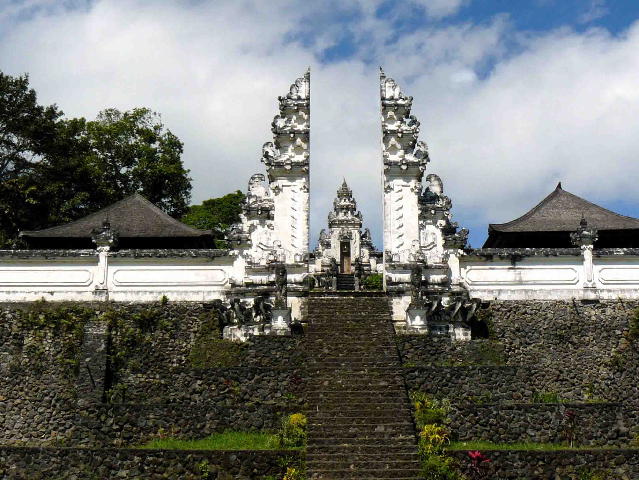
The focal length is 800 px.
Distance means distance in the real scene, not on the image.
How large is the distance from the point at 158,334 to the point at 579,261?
429 inches

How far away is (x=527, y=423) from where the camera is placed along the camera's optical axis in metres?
15.7

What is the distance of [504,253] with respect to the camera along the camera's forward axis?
68.0ft

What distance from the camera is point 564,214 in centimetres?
2293

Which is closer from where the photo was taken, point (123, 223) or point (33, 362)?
point (33, 362)

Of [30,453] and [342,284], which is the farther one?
[342,284]

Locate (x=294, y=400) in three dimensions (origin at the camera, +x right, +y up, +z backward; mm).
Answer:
(-494, -3228, -16119)

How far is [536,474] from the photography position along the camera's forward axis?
14532 millimetres

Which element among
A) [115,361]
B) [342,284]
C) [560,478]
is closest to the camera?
[560,478]

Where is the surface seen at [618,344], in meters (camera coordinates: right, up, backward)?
(7.31, -2.55, -19.31)

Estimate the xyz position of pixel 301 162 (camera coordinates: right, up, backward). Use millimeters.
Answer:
(-494, 2105, -21716)

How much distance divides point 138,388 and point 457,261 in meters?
8.58

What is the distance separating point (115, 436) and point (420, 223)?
9.55 metres

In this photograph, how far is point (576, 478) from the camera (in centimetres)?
1456

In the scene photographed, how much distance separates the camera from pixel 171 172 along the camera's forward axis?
3489 centimetres

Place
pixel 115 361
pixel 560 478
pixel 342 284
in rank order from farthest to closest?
1. pixel 342 284
2. pixel 115 361
3. pixel 560 478

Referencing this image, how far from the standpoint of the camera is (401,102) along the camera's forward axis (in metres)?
22.2

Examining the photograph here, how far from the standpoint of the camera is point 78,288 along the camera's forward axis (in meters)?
20.7

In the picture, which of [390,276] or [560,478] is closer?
[560,478]

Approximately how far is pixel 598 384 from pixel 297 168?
30.8ft

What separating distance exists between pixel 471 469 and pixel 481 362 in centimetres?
399

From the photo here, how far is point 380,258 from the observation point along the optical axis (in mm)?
32529

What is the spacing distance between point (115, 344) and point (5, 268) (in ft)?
12.8
